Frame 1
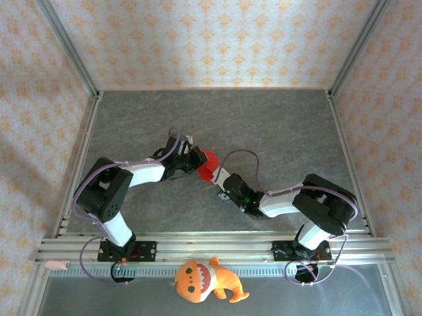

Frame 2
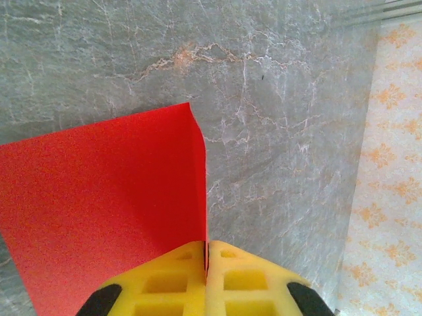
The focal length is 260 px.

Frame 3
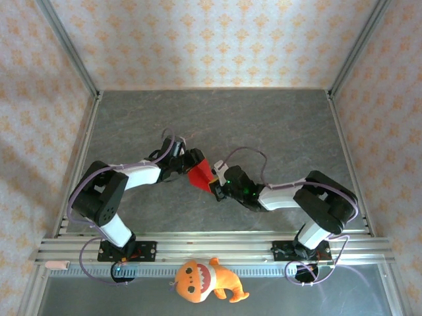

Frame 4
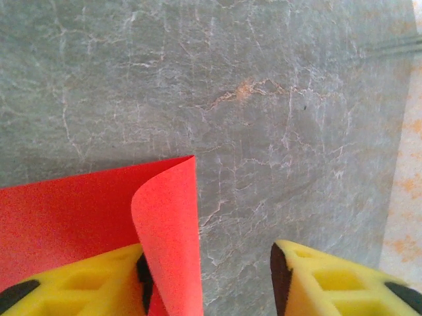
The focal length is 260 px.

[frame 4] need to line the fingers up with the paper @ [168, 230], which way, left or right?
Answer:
Left.
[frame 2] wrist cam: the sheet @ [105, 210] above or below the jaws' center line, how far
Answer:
Up: 0.4 centimetres.
